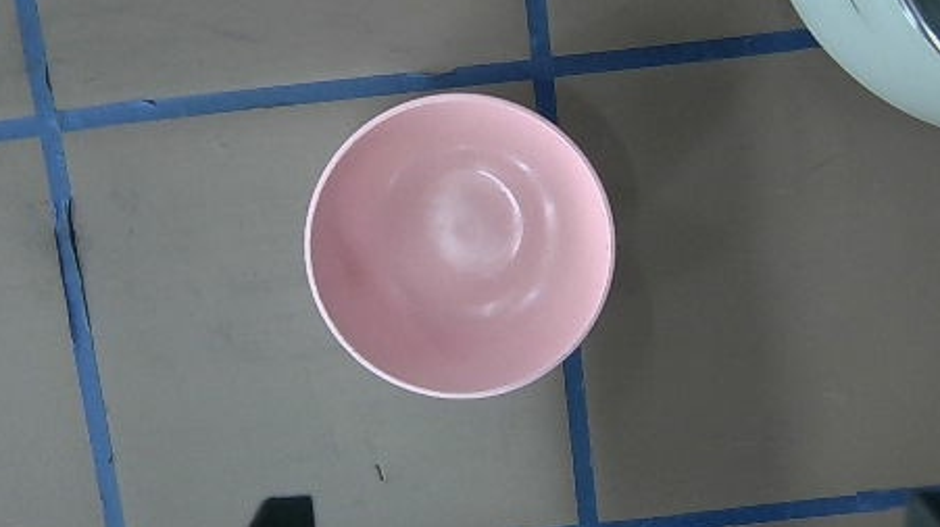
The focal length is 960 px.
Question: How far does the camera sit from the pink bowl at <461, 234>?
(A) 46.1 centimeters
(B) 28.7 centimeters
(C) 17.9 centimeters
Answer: (A) 46.1 centimeters

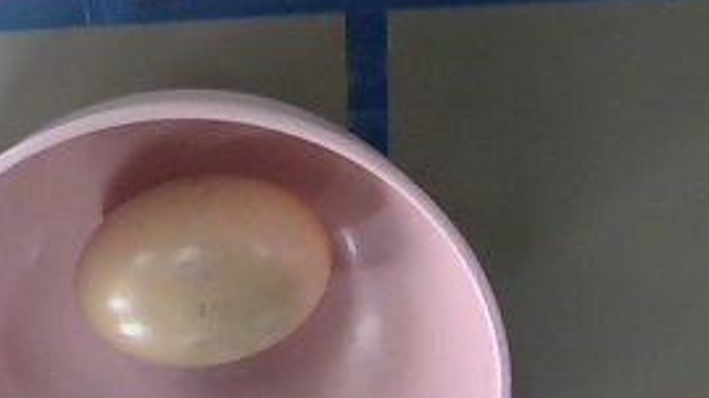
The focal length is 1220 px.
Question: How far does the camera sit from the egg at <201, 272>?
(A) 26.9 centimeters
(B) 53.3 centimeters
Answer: (A) 26.9 centimeters

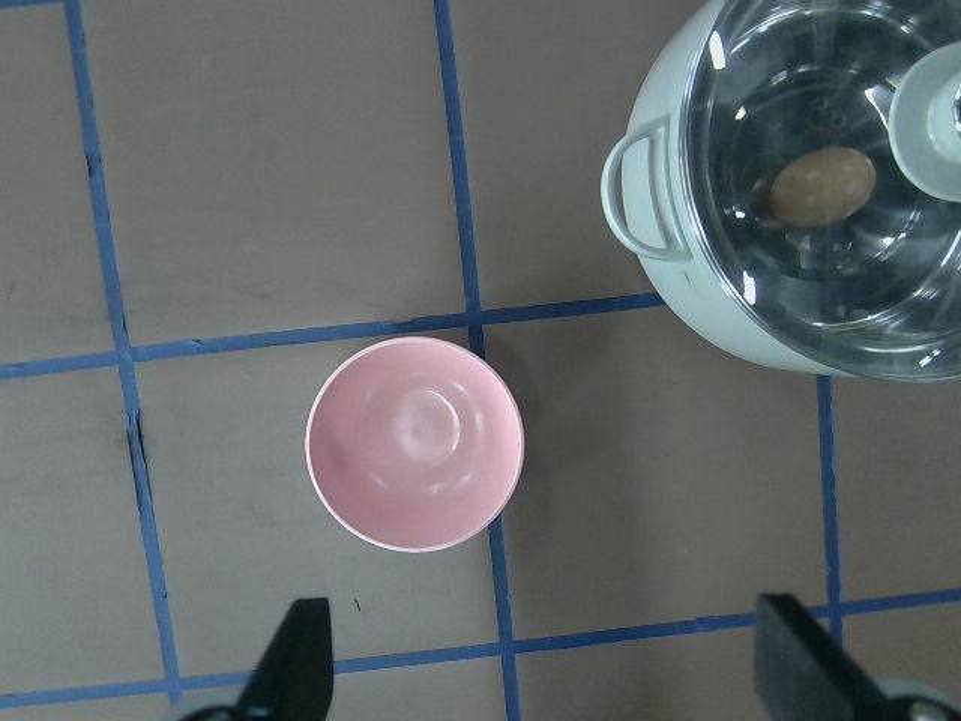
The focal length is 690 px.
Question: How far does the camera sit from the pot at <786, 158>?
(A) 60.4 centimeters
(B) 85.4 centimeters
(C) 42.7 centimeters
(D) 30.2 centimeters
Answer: (C) 42.7 centimeters

